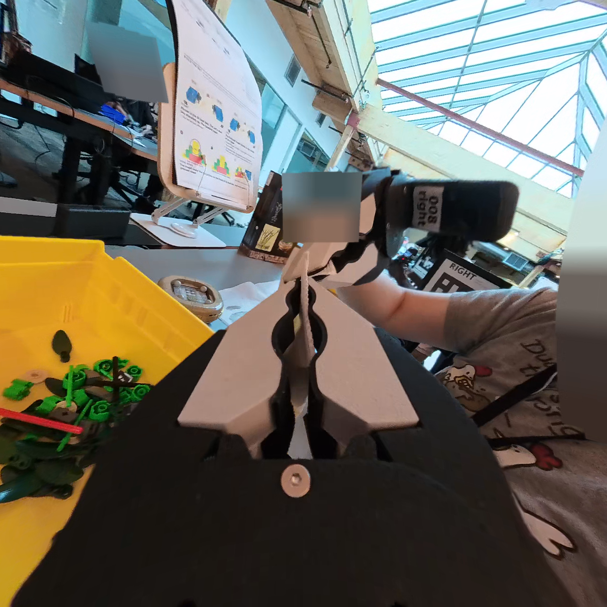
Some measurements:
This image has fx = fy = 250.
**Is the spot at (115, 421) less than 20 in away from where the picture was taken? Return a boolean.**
true

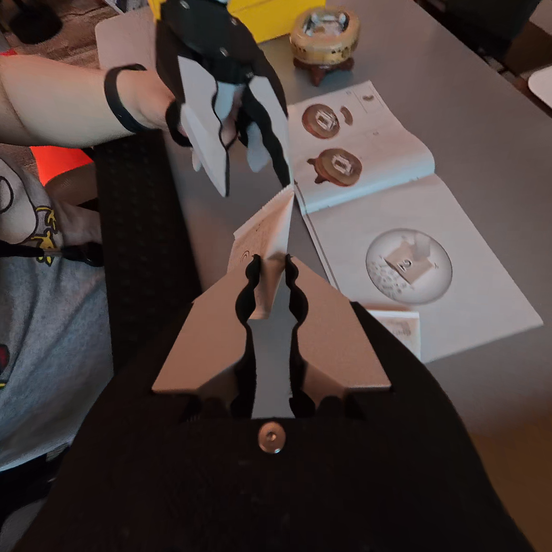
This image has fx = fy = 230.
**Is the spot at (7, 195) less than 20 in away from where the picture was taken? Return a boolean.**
true

